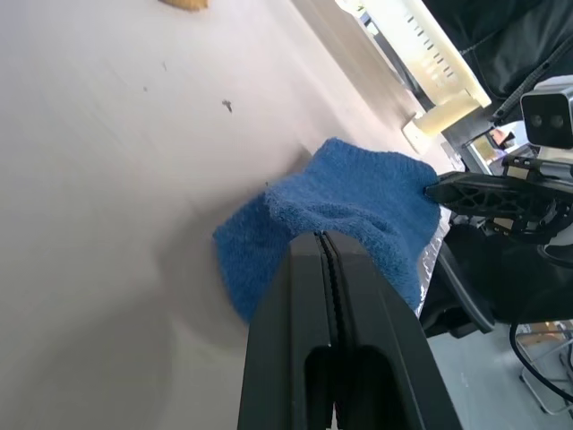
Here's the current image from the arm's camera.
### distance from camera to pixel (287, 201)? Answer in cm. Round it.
14 cm

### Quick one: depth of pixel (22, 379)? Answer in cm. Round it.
8 cm

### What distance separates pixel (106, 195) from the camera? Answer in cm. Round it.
12 cm

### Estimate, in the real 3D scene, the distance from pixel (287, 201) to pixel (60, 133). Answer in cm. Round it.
8 cm

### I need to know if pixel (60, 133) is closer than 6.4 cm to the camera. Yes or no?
No

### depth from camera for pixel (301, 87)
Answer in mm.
286 mm

